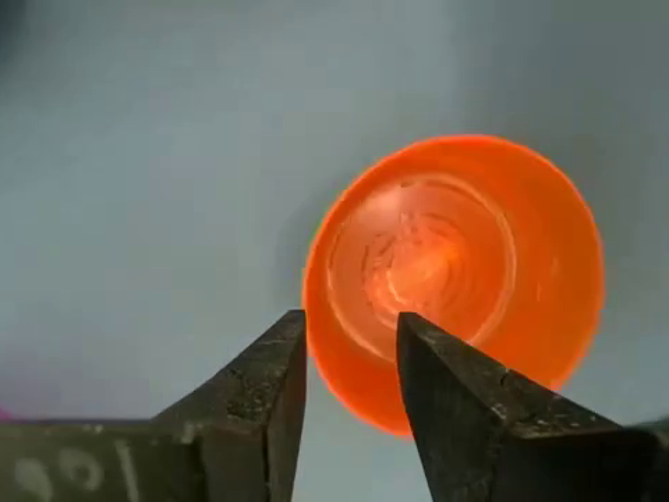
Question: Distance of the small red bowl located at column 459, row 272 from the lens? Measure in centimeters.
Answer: ~19.4 centimeters.

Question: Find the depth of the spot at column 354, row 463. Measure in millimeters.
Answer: ~212 millimeters.

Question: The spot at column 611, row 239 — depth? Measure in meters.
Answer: ~0.228 meters.

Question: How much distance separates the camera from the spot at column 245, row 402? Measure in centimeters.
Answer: ~6.2 centimeters.

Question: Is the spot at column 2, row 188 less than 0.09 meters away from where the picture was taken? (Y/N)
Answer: N.

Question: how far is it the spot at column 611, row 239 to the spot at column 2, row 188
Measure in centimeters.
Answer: ~27.7 centimeters.

